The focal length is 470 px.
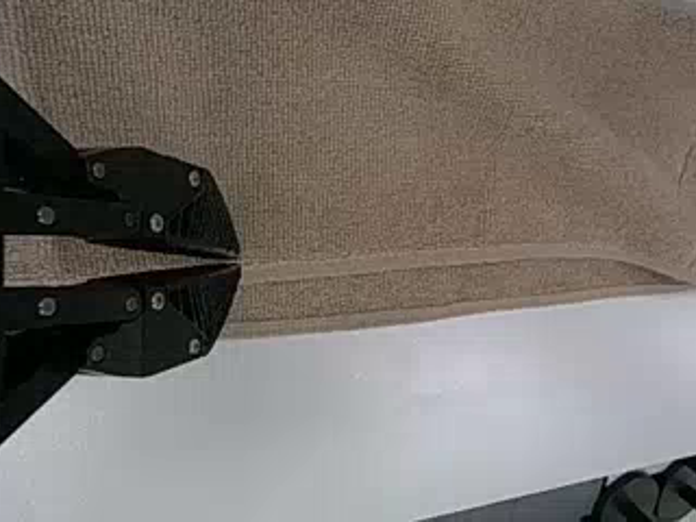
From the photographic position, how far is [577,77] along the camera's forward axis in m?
0.239

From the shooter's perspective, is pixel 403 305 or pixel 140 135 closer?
pixel 140 135

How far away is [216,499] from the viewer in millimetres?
266

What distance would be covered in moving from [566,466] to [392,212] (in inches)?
10.13

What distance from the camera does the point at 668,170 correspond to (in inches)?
10.58

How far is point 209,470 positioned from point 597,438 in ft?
0.918

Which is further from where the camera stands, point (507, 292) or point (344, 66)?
point (507, 292)

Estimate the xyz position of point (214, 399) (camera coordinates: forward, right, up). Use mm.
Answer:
(248, -67, -70)

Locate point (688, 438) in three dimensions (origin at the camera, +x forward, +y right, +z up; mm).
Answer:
(381, 298, -156)

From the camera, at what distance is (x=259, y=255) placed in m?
0.222

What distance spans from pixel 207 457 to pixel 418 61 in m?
0.225

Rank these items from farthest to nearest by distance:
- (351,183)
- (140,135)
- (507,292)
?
(507,292)
(351,183)
(140,135)

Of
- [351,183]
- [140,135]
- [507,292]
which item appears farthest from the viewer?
[507,292]

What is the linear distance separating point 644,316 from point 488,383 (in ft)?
0.439

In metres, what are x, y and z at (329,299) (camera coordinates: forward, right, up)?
(0.240, -0.009, -0.019)

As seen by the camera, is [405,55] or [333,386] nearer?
[405,55]

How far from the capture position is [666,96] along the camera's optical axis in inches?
10.14

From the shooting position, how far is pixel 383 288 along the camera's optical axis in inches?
9.68

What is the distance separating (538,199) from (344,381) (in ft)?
0.490

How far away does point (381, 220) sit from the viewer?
0.234m

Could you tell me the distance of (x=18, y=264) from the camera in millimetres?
199

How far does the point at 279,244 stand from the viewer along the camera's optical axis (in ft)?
0.729

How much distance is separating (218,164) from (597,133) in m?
0.197
